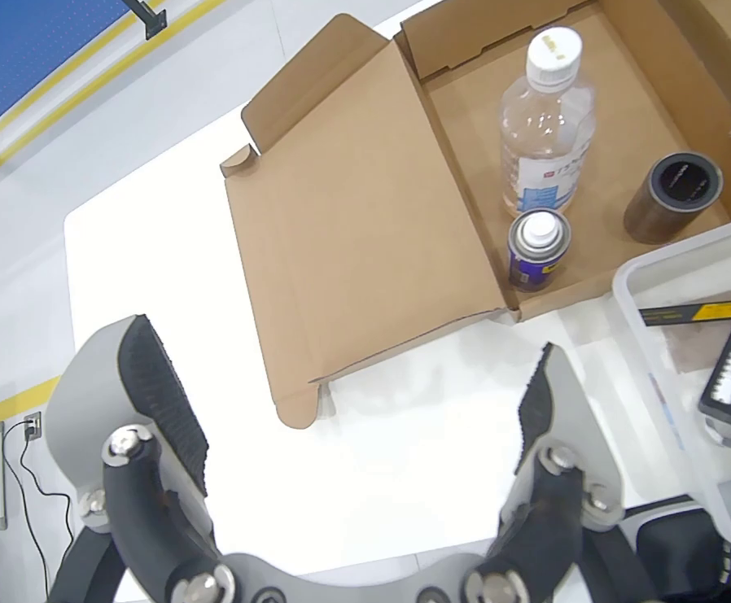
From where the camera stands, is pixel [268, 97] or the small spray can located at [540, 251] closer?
Going with the small spray can located at [540, 251].

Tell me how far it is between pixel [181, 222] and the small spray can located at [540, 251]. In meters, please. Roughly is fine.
Somewhere around 0.47m.

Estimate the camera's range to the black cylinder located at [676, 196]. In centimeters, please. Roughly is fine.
Estimated at 31cm.

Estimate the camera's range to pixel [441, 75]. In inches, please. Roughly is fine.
I'd say 18in.

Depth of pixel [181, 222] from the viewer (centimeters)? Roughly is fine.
Somewhere near 55cm.

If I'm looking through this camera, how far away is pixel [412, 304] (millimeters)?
I'd say 365mm.

